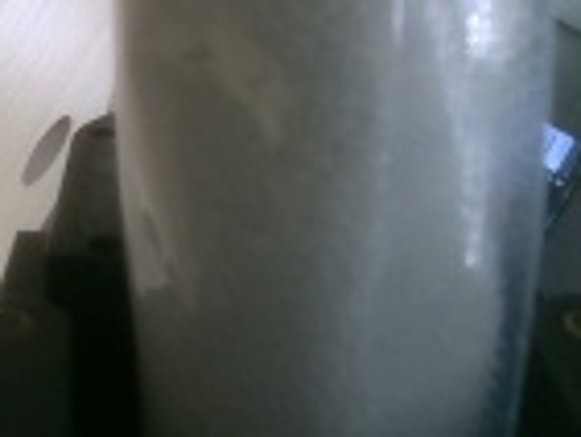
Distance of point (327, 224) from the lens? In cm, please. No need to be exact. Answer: 6 centimeters
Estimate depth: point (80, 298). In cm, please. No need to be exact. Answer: 8 centimeters
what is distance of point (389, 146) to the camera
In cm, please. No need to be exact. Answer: 6 centimeters
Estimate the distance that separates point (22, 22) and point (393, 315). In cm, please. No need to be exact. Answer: 38 centimeters
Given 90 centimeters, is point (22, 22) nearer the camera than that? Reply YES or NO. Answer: YES
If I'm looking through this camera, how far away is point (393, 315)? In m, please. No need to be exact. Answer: 0.07 meters
